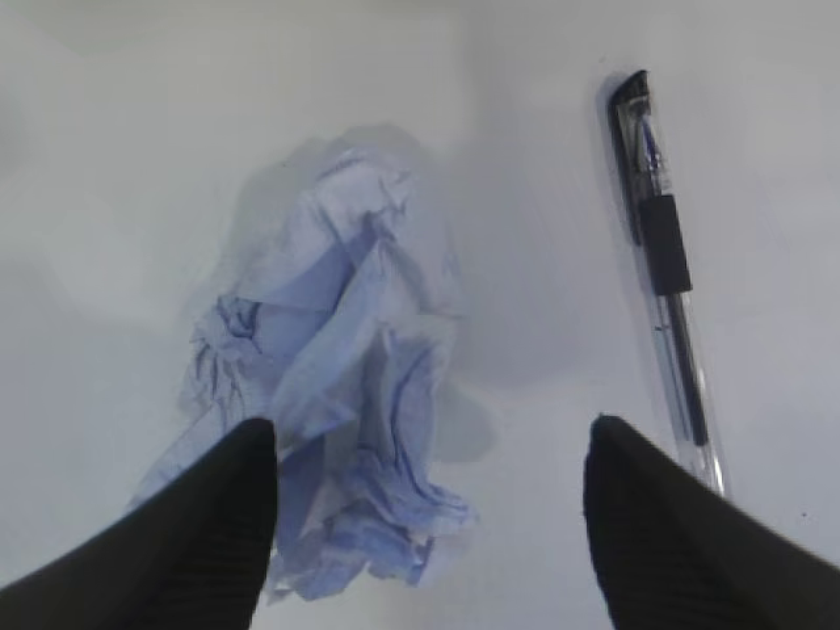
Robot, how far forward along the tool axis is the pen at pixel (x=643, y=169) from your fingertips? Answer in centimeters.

To be level with the pen, the gripper must still advance 10 centimetres.

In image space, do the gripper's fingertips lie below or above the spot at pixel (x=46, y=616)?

The gripper's fingertips appear above the spot at pixel (x=46, y=616) in the camera image.

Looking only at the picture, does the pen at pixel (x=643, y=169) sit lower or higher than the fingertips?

In the picture, the pen at pixel (x=643, y=169) appears higher than the fingertips.

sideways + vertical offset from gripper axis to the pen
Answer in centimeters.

The planar move that aligns the end effector with the pen is 7 centimetres to the right and 4 centimetres up.

